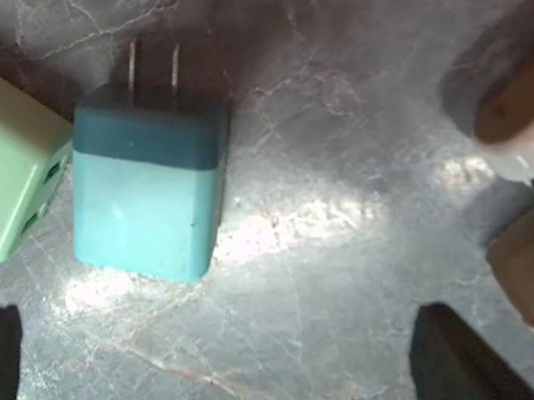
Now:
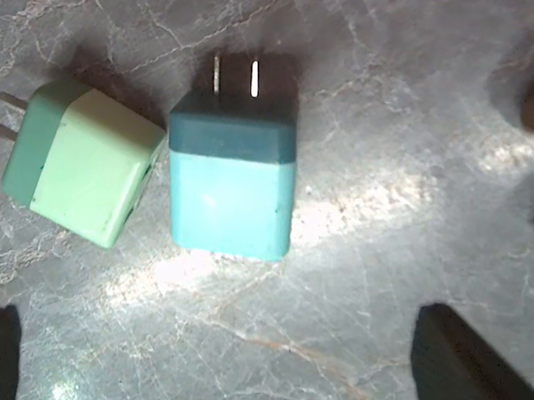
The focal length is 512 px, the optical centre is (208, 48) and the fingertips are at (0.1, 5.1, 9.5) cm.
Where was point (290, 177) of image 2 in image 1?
[213, 186]
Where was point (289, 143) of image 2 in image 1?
[211, 147]
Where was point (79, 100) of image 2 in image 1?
out of view
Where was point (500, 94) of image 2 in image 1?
[452, 99]
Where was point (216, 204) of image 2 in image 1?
[125, 215]
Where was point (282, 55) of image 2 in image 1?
[212, 46]
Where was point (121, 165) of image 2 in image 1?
[17, 166]
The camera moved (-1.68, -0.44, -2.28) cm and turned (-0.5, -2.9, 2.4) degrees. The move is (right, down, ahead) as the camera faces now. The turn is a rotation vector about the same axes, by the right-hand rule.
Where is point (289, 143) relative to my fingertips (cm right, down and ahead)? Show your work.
Match in image 1: (211, 147)
Lens distortion: small
Corrected for the turn = (211, 147) rotated by (0.5, 2.9, -2.4) degrees = (241, 142)
Parallax in x = 241 - 289 = -48 px
Pixels from centre = 241 - 208 = 33 px
Depth = (focal length · move right - pixels from centre · move ahead) / parallax = (512 · (-1.68) - 33 · (-2.28)) / (-48) = (-860.16 - (-75.24)) / (-48) = -784.92 / (-48) = 16.4 cm
Right of the camera ≈ 2.6 cm
Down from the camera ≈ 2.8 cm
From the fingertips = (right, down, depth) - fingertips = (2.6, 2.8, 16.4) - (0.1, 5.1, 9.5) = (2.5, -2.3, 6.9) cm
Would the fingertips close on that exact spot? no
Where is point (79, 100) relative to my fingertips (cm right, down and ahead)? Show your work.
Match in image 1: out of view, so can't triangulate
Depth by eye ≈ 17.7 cm
Right of the camera = (x - centre x) · depth / focal length = (79 - 208) · 17.7 / 512 = -4.5 cm
Down from the camera = (y - centre y) · depth / focal length = (100 - 48) · 17.7 / 512 = 1.8 cm
From the fingertips = (right, down, depth) - fingertips = (-4.5, 1.8, 17.7) - (0.1, 5.1, 9.5) = (-4.6, -3.3, 8.2) cm
Would the fingertips close on that exact spot? no
